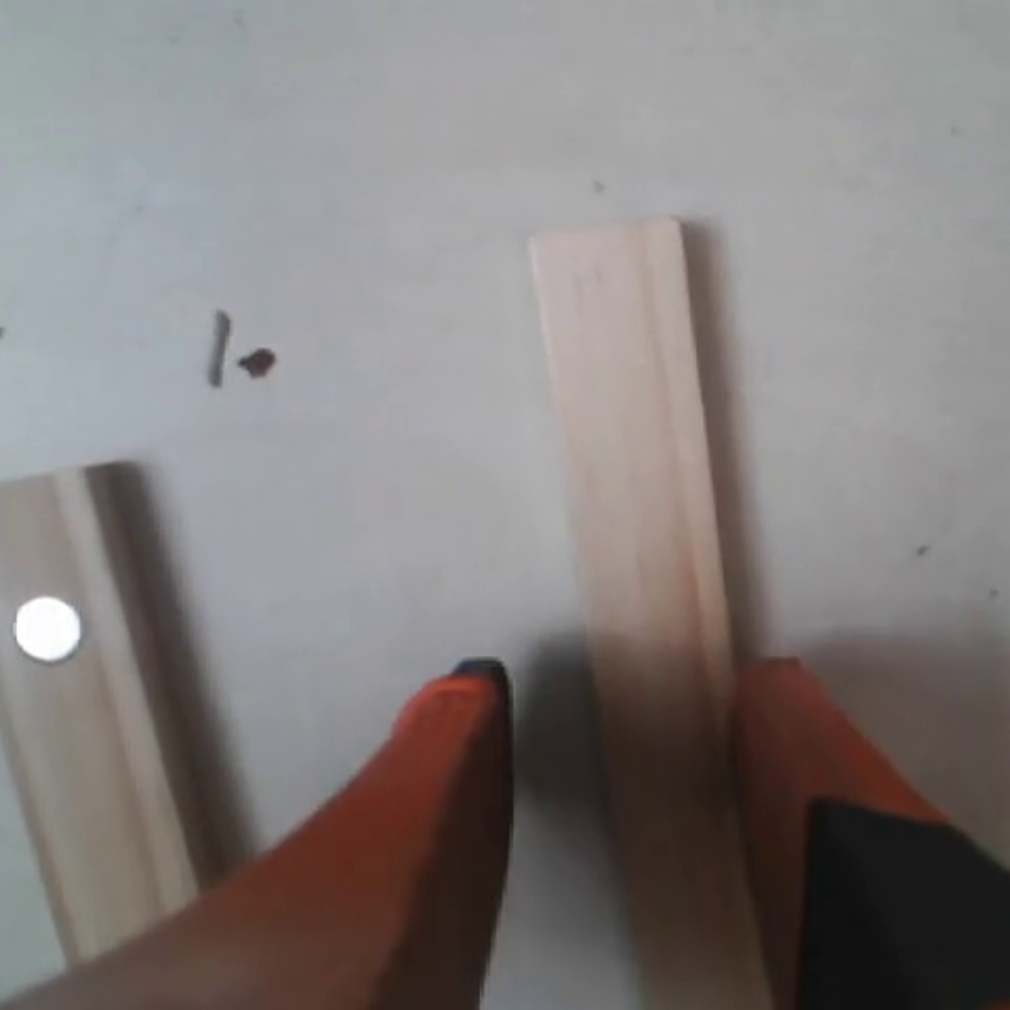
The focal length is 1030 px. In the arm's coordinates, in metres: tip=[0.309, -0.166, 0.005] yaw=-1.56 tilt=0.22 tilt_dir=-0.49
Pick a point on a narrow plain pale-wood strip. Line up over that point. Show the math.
Narrow plain pale-wood strip: pixel (628, 485)
Spot straight below the gripper: (630, 723)
Offset right in the image ≈ 0.000 m
Offset up in the image ≈ 0.027 m
Image right, in the arm's axes = (cos(yaw), sin(yaw)) = (cos(-1.56), sin(-1.56)) = (0.011, -1.000)
Image up, in the arm's axes = (-sin(yaw), cos(yaw)) = (1.000, 0.011)
Move = offset right × image right + offset up × image up = 0.000 × (0.011, -1.000) + 0.027 × (1.000, 0.011) = (0.027, 0.000) m
Target = tip + move = (0.309, -0.166) + (0.027, 0.000) = (0.336, -0.166) m
Length of the move = √(0.027² + 0.000²) = 0.027 m
Lined up to begin with (within 0.02 m)? 0.027 ≥ 0.02, so no
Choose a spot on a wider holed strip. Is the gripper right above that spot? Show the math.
Wider holed strip: pixel (68, 695)
Spot straight below the gripper: (630, 723)
Offset right in the image ≈ -0.066 m
Offset up in the image ≈ 0.003 m
Image right, in the arm's axes = (cos(yaw), sin(yaw)) = (cos(-1.56), sin(-1.56)) = (0.011, -1.000)
Image up, in the arm's axes = (-sin(yaw), cos(yaw)) = (1.000, 0.011)
Move = offset right × image right + offset up × image up = -0.066 × (0.011, -1.000) + 0.003 × (1.000, 0.011) = (0.002, 0.066) m
Target = tip + move = (0.309, -0.166) + (0.002, 0.066) = (0.311, -0.100) m
Length of the move = √(0.002² + 0.066²) = 0.066 m
Lined up (within 0.02 m)? 0.066 ≥ 0.02, so no
